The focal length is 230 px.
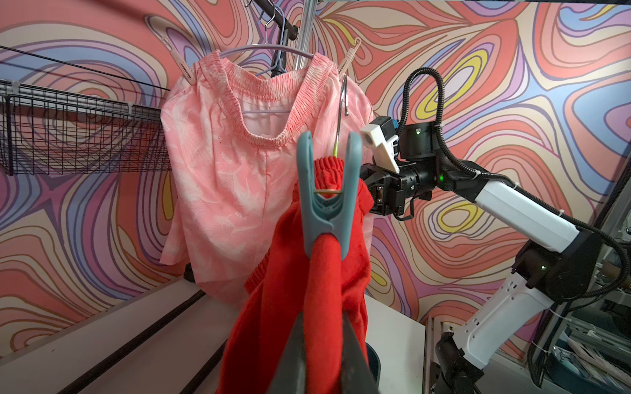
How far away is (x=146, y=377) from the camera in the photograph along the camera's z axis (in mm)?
464

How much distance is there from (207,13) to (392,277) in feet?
3.150

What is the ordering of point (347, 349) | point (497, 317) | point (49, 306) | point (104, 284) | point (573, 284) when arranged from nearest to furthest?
point (347, 349) < point (573, 284) < point (497, 317) < point (49, 306) < point (104, 284)

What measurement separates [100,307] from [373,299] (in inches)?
31.07

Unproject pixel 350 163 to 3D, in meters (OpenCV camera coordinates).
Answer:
(0.013, -0.012, 0.087)

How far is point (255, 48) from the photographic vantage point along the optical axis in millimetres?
449

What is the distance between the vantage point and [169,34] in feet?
1.795

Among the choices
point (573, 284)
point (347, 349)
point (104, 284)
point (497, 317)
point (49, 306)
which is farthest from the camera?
point (104, 284)

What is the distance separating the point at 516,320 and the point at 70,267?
36.46 inches

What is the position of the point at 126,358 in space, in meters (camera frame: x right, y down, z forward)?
(-0.382, 0.306, 0.485)

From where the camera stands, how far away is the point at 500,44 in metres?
0.641

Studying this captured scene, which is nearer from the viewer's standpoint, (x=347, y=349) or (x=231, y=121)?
(x=347, y=349)

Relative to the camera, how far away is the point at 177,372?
1.590ft

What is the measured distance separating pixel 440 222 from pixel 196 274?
0.722 meters

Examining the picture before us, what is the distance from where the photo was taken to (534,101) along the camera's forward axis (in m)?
0.629

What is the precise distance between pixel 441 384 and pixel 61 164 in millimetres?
890

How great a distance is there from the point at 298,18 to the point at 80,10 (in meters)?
0.659

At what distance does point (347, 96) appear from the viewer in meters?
0.449

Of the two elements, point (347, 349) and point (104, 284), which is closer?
point (347, 349)

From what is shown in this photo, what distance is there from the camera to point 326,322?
71 millimetres

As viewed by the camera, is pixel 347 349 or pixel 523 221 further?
pixel 523 221

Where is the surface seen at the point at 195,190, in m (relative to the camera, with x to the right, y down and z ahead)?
(-0.209, -0.010, 0.414)

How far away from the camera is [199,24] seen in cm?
59.6
